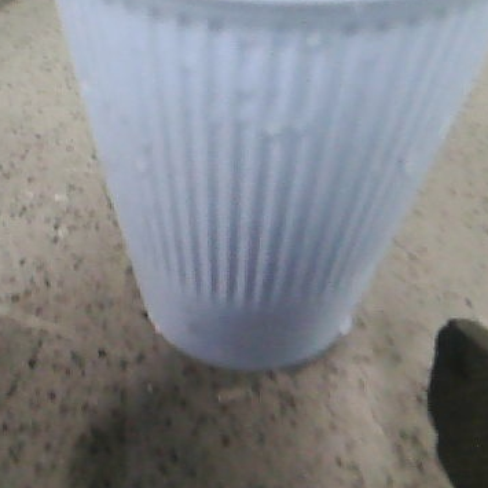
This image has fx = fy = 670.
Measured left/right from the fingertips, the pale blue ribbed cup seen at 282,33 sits 10 millimeters right.
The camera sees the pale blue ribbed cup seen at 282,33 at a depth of 81 millimeters.
